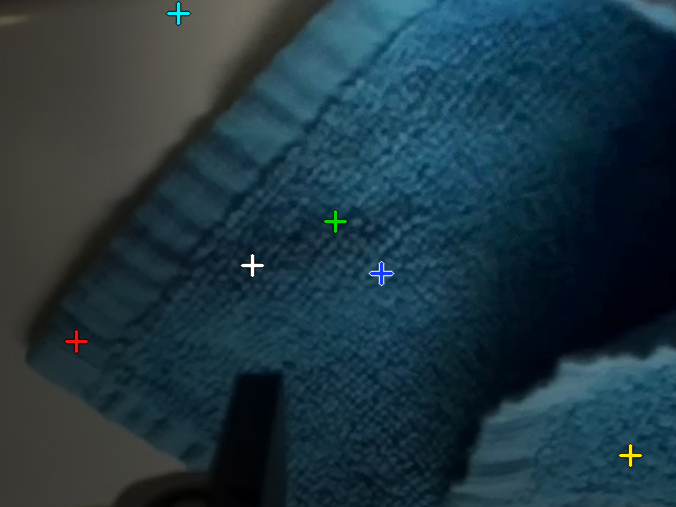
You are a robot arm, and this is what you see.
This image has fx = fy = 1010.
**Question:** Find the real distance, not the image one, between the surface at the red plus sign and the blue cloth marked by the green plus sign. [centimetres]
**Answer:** 5.5 centimetres.

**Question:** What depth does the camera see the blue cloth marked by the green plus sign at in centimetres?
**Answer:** 19.1 centimetres.

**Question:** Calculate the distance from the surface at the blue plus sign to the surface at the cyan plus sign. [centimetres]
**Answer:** 6.1 centimetres.

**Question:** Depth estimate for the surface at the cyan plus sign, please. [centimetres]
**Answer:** 17.6 centimetres.

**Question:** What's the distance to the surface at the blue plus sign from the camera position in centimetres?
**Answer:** 19.4 centimetres.

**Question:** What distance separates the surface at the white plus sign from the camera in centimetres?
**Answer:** 19.0 centimetres.

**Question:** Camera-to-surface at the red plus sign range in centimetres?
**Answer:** 19.5 centimetres.

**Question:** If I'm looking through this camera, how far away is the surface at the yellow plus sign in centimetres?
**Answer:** 21.2 centimetres.

